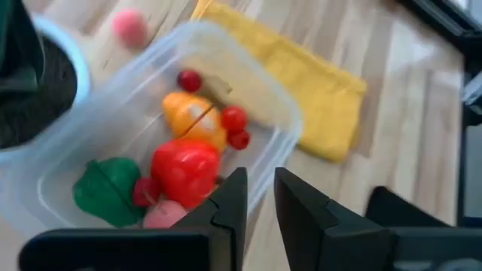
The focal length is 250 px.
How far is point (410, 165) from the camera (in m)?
0.361
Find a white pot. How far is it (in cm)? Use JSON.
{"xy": [49, 29], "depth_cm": 15.4}
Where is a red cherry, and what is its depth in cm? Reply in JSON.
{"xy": [190, 80], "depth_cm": 22.9}
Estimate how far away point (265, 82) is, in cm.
19.7
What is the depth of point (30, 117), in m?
0.147
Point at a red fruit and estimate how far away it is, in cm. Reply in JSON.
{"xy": [238, 138], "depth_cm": 23.9}
